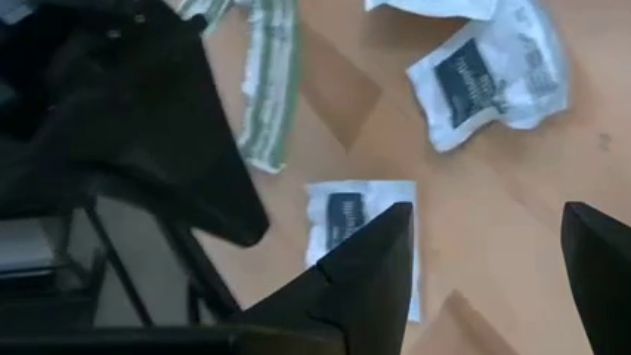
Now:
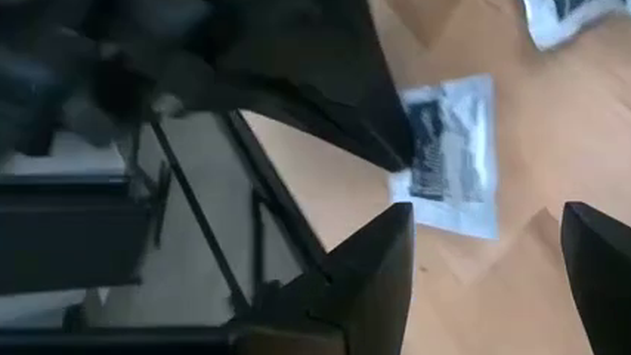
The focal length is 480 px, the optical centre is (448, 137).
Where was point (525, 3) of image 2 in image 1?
[426, 112]
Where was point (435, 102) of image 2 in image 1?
[357, 197]
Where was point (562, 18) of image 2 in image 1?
[456, 125]
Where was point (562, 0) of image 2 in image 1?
[455, 110]
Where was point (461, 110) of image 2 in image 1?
[380, 204]
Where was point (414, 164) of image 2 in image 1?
hidden
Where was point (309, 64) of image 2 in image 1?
moved
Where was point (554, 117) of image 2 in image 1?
[458, 209]
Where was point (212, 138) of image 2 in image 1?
[149, 236]
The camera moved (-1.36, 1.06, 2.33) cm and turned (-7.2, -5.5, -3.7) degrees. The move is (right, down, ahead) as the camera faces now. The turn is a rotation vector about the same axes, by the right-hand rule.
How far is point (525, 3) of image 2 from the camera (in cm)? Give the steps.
Same point in image 1: (426, 112)
Lens distortion: small
With the camera's turn undone = (426, 112) rotated by (7.2, 5.5, 3.7) degrees = (476, 51)
Parallax in x = 476 - 525 = -49 px
Pixels from centre = 476 - 448 = 28 px
Depth = (focal length * move right - pixels from centre * move ahead) / parallax = (480 * (-1.36) - 28 * 2.33) / (-49) = (-652.8 - 65.24) / (-49) = -718.04 / (-49) = 14.7 cm
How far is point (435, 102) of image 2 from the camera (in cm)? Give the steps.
Same point in image 1: (357, 197)
Lens distortion: small
With the camera's turn undone = (357, 197) rotated by (7.2, 5.5, 3.7) degrees = (403, 132)
Parallax in x = 403 - 435 = -32 px
Pixels from centre = 403 - 448 = -45 px
Depth = (focal length * move right - pixels from centre * move ahead) / parallax = (480 * (-1.36) - (-45) * 2.33) / (-32) = (-652.8 - (-104.85)) / (-32) = -547.95 / (-32) = 17.1 cm
